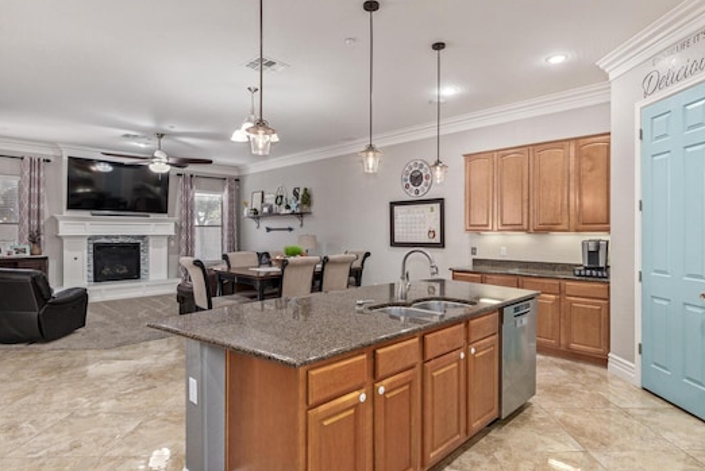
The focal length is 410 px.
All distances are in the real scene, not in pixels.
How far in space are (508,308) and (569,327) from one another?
179 cm

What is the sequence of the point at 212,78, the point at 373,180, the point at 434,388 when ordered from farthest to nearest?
the point at 373,180
the point at 212,78
the point at 434,388

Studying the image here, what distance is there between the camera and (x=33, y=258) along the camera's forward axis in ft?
22.0

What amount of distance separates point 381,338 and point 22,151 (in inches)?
316

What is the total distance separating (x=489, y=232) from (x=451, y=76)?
6.79 feet

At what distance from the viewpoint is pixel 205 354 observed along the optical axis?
197 cm

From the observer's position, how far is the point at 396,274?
6.48 m

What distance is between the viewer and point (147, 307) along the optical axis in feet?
23.7

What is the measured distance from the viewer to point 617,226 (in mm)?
3732

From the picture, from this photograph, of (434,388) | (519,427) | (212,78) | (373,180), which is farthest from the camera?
(373,180)

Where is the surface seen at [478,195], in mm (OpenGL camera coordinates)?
(1598, 514, -5165)

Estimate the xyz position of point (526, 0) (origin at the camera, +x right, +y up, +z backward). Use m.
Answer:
(1.18, 1.60, -2.75)

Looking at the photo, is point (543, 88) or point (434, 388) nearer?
point (434, 388)

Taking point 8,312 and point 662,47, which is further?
point 8,312

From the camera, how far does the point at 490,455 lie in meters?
2.52

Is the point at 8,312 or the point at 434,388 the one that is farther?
the point at 8,312

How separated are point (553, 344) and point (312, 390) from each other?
356 centimetres

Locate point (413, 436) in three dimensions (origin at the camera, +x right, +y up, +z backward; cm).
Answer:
(31, -101, -210)

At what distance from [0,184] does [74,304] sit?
3383 mm

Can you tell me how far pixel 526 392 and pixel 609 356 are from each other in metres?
1.40

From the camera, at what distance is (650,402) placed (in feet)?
10.6

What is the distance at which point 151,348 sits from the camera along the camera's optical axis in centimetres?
475

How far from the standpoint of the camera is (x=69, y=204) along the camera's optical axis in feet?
24.7
